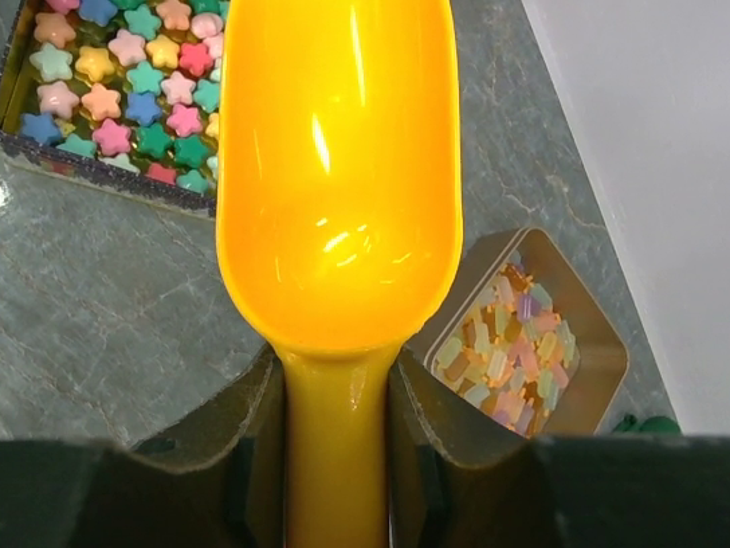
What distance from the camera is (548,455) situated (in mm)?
39

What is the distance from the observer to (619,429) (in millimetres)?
586

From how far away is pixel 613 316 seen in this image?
0.605m

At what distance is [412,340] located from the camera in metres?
0.431

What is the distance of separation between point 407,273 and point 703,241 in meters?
0.551

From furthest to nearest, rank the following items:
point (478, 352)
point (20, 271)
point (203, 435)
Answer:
point (478, 352)
point (20, 271)
point (203, 435)

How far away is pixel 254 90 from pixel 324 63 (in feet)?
0.060

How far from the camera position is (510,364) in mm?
502

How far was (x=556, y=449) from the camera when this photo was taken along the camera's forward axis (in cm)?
3.8

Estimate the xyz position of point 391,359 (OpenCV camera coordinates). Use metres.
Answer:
(0.006, 0.019, 0.118)

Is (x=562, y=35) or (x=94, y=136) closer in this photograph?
(x=94, y=136)

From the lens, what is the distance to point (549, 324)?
53.6 centimetres

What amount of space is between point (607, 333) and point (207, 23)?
0.449 metres

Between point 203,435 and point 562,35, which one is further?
point 562,35

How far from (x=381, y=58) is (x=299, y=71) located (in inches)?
0.76

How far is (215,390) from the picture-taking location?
371mm

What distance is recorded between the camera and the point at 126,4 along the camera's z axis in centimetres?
34.5

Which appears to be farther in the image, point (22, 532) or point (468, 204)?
point (468, 204)

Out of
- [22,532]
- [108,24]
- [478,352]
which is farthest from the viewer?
[478,352]

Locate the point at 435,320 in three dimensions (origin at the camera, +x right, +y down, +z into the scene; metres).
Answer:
(0.058, 0.038, 0.434)

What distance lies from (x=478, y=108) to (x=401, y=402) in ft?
1.578

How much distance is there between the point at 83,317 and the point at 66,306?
0.041 ft

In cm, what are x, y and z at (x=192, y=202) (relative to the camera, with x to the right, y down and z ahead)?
(-11.6, -4.8, 34.6)
